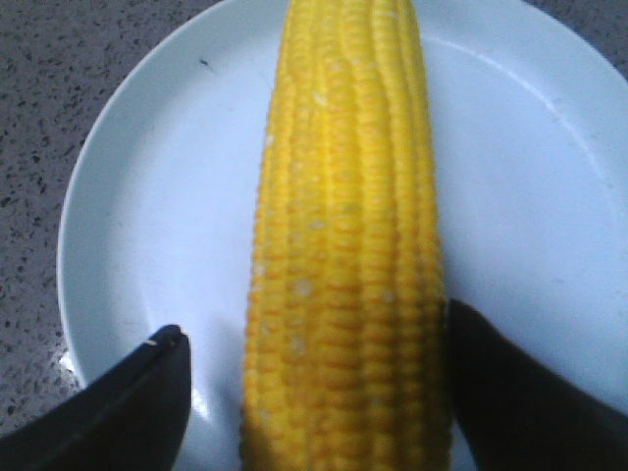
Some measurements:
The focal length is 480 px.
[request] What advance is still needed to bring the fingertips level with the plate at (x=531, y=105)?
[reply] 7.8 cm
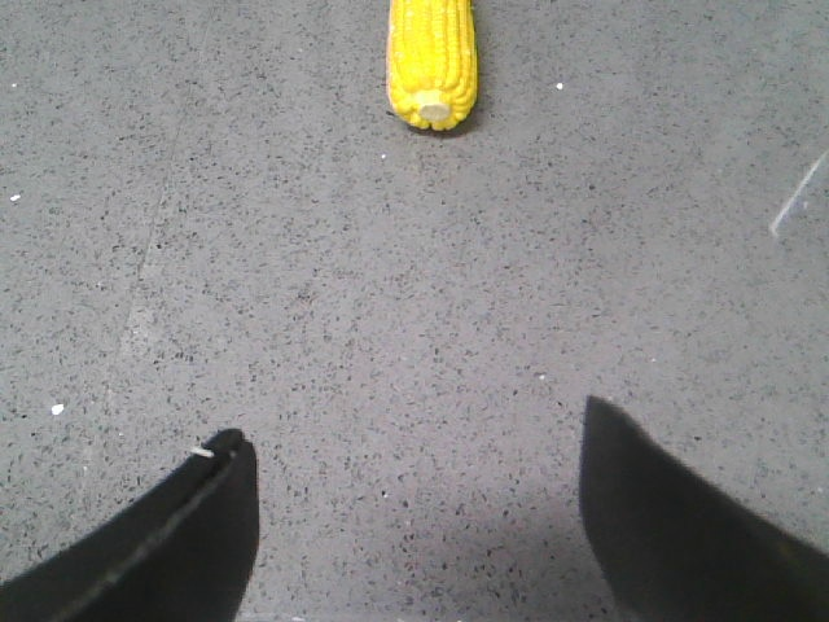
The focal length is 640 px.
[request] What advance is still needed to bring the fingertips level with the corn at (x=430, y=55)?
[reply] 27.3 cm
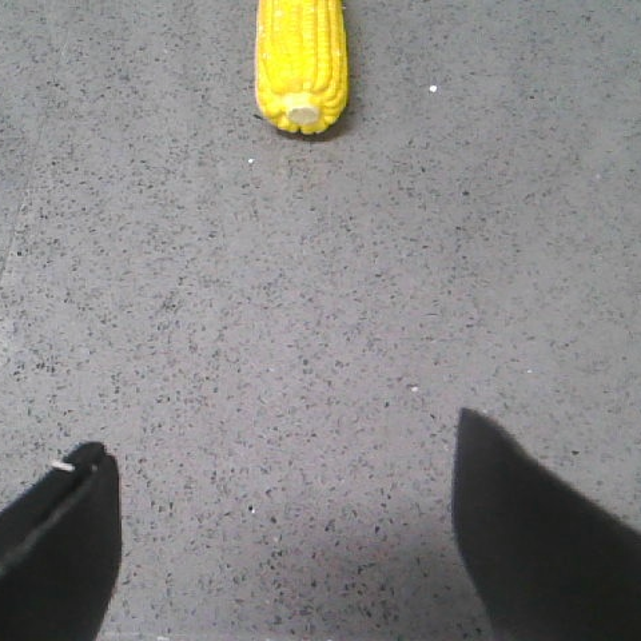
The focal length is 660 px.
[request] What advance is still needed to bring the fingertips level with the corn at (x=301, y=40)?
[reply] 28.1 cm
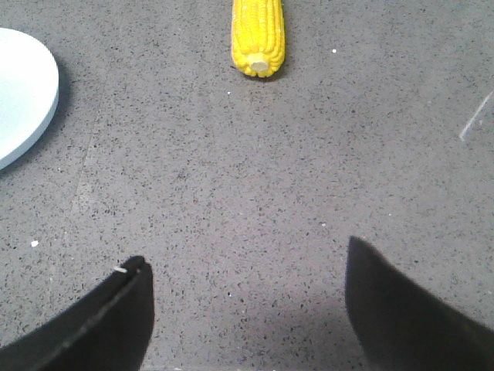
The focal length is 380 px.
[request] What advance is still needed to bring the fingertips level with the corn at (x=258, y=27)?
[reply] 27.8 cm
